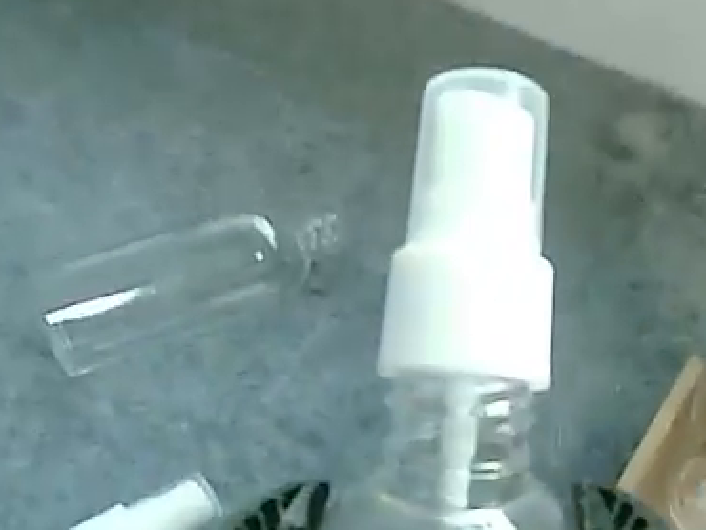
- range to the point at (x=659, y=271): 13.3 inches.
- farther item, the point at (x=415, y=382) vs the point at (x=571, y=227): The point at (x=571, y=227).
- the point at (x=516, y=302) camera depth: 4.3 inches.
- depth to the point at (x=247, y=224): 14.9 inches.
- which farther the point at (x=186, y=347) vs the point at (x=98, y=511): The point at (x=186, y=347).
- dist the point at (x=516, y=302) to the point at (x=415, y=382): 0.7 inches.
